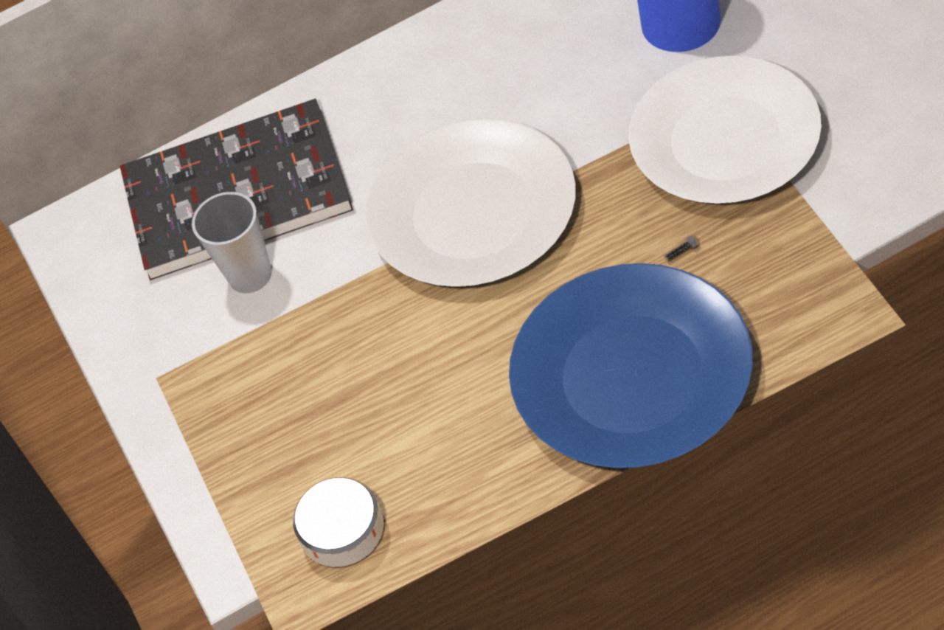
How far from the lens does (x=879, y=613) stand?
264.7 cm

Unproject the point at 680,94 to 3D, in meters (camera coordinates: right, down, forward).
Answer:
(0.229, -0.242, 2.139)

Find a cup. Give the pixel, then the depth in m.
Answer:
[234, 240], 2.015 m

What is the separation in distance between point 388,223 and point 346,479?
0.332 metres

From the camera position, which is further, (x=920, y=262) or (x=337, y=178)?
(x=920, y=262)

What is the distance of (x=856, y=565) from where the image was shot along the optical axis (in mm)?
2694

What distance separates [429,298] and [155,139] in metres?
0.542

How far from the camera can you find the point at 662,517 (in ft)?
9.156

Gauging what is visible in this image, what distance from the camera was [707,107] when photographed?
6.991 ft

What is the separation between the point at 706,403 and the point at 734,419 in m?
0.971

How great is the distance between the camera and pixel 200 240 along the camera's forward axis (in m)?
2.025

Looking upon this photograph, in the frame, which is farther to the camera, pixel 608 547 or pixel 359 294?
pixel 608 547

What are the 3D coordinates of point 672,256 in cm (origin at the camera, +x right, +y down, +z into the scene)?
(20.8, -6.1, 202.0)

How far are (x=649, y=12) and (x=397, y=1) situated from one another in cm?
41.8

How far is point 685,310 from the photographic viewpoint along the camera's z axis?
6.478ft

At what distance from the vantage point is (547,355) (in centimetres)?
197.3

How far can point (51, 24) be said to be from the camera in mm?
2217

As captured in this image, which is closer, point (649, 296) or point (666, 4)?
point (649, 296)
